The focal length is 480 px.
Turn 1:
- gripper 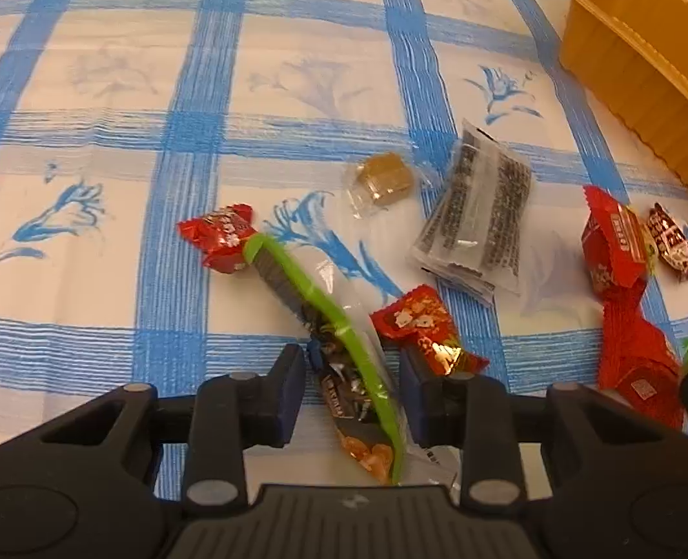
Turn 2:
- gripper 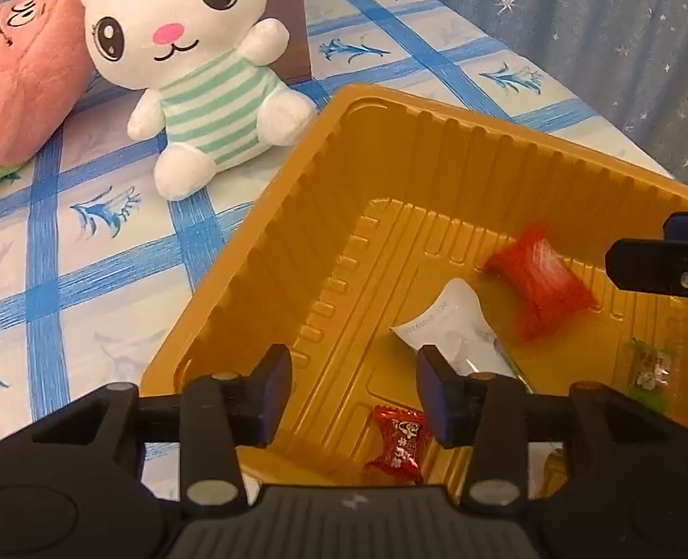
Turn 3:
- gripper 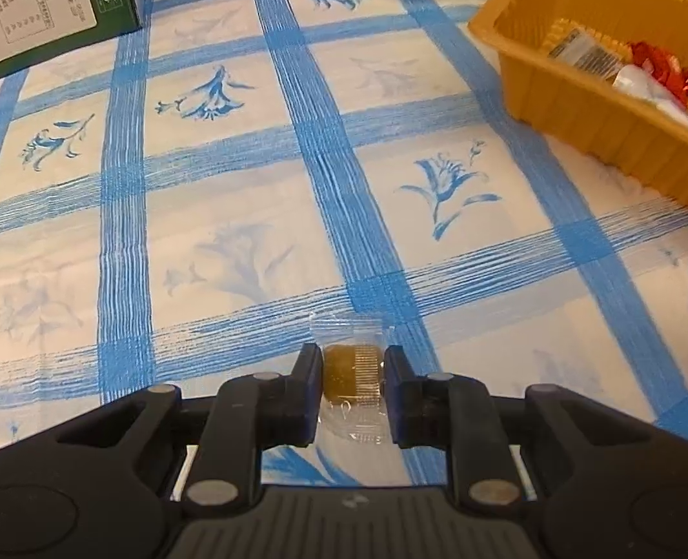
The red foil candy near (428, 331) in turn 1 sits seventeen centimetres from the camera.
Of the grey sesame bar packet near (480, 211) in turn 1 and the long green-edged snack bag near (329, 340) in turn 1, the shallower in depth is the long green-edged snack bag.
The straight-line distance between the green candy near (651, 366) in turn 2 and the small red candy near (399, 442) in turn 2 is fourteen centimetres.
